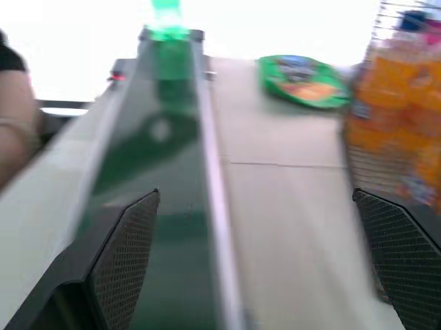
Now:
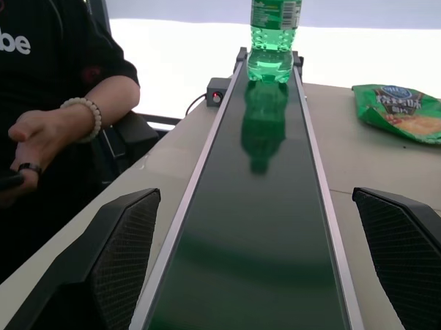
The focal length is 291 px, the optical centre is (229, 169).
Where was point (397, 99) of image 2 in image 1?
[294, 67]
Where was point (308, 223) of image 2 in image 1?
[197, 202]
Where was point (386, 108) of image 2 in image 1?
[285, 77]
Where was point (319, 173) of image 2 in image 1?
[210, 153]
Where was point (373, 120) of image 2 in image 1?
[274, 89]
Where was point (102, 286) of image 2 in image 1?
on the gripper
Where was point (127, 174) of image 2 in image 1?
[31, 174]
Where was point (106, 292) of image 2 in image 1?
on the gripper
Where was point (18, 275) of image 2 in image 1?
out of view
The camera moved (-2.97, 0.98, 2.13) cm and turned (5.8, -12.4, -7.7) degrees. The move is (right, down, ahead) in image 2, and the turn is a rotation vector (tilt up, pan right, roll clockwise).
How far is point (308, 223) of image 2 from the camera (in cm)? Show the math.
In image 1: (197, 202)
Lens distortion: small
With the camera's turn undone = (197, 202) rotated by (-5.8, 12.4, 7.7) degrees = (254, 232)
Parallax in x = 254 - 308 = -54 px
Pixels from centre = 254 - 229 = 25 px
Depth = (focal length · move right - pixels from centre · move ahead) / parallax = (291 · (-2.97) - 25 · 2.13) / (-54) = (-864.27 - 53.25) / (-54) = -917.52 / (-54) = 17.0 cm
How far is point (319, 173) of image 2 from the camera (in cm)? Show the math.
In image 1: (210, 153)
Lens distortion: small
With the camera's turn undone = (210, 153) rotated by (-5.8, 12.4, 7.7) degrees = (274, 184)
Parallax in x = 274 - 319 = -45 px
Pixels from centre = 274 - 229 = 45 px
Depth = (focal length · move right - pixels from centre · move ahead) / parallax = (291 · (-2.97) - 45 · 2.13) / (-45) = (-864.27 - 95.85) / (-45) = -960.12 / (-45) = 21.3 cm
